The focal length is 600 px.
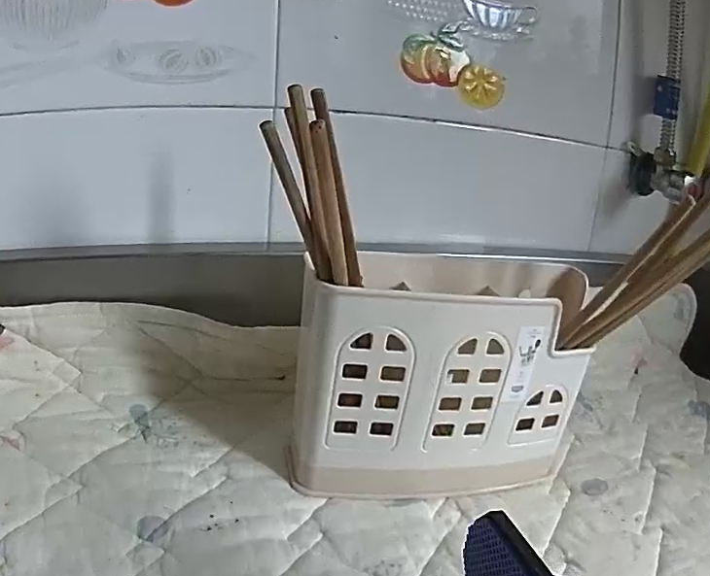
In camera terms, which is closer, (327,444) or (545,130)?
(327,444)

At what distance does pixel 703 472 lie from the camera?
1.431ft

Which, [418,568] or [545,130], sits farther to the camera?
[545,130]

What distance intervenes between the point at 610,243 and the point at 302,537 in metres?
0.452

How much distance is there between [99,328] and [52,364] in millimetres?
48

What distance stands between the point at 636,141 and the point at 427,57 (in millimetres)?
255

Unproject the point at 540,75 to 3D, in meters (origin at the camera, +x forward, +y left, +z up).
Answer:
(0.506, -0.175, 0.193)

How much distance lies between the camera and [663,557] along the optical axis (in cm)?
34.0

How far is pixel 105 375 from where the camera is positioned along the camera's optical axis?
16.76 inches

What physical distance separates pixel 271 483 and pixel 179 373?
0.132 meters

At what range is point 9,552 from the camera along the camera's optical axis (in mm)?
268

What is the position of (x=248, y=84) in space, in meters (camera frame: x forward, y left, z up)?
(0.431, 0.075, 0.154)

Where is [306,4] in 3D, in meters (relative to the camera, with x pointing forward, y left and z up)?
(0.422, 0.027, 0.217)

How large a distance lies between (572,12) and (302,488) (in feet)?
1.546

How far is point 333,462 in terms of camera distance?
363 millimetres

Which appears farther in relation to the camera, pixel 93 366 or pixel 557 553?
pixel 93 366

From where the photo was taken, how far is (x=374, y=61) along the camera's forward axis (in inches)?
17.94

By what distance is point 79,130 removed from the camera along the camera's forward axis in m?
0.400

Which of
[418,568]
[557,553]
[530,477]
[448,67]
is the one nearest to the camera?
[418,568]

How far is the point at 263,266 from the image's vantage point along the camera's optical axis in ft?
1.510

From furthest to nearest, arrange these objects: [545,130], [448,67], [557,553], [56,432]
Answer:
[545,130] > [448,67] > [56,432] > [557,553]

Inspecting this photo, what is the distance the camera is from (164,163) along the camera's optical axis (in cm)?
43.2

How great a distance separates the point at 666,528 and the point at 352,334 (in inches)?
10.86
